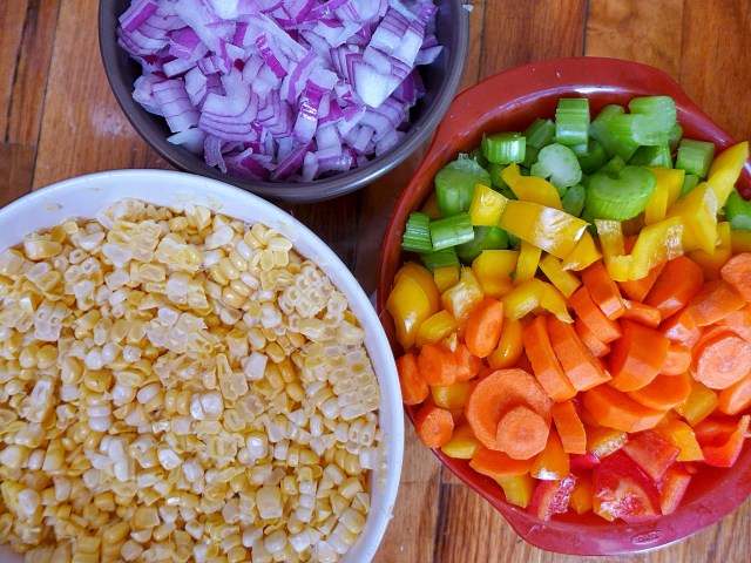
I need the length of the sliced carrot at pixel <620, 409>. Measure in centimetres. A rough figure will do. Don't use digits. three centimetres
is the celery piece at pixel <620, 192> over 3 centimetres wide no
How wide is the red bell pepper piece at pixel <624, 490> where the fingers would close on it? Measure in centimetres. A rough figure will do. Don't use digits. two centimetres
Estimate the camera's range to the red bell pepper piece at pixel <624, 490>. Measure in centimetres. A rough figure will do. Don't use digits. forty-three centimetres
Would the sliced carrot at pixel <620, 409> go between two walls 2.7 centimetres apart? yes
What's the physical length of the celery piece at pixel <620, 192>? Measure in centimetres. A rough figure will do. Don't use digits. three centimetres
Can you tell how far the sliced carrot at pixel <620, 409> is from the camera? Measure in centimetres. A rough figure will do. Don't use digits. forty-two centimetres
